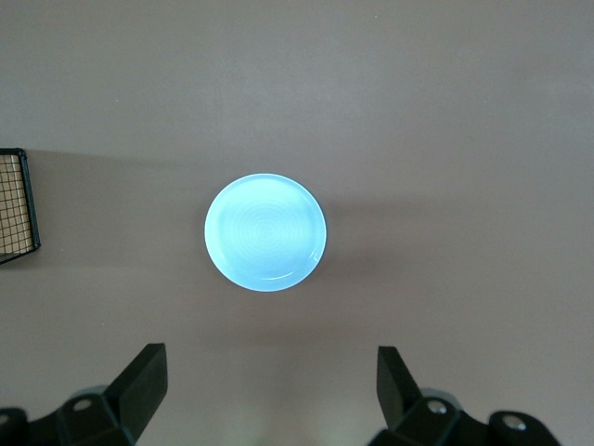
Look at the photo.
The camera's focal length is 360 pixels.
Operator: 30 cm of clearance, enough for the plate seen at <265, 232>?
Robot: Yes.
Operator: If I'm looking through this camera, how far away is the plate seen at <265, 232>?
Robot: ~56.4 cm.
